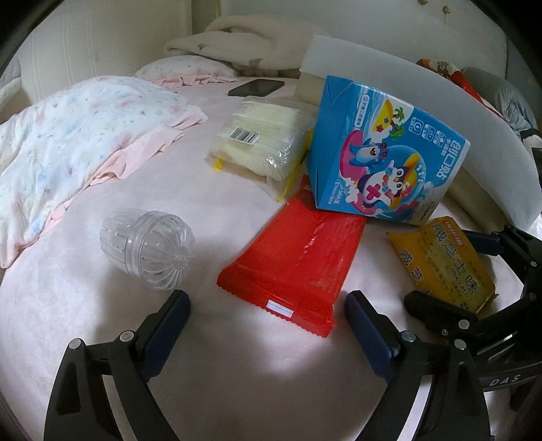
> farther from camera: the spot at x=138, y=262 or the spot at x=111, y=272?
The spot at x=111, y=272.
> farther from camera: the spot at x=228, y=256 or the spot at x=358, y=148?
The spot at x=228, y=256.
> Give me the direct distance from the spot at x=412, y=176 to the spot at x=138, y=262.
16.1 cm.
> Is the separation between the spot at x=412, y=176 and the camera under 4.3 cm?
No.
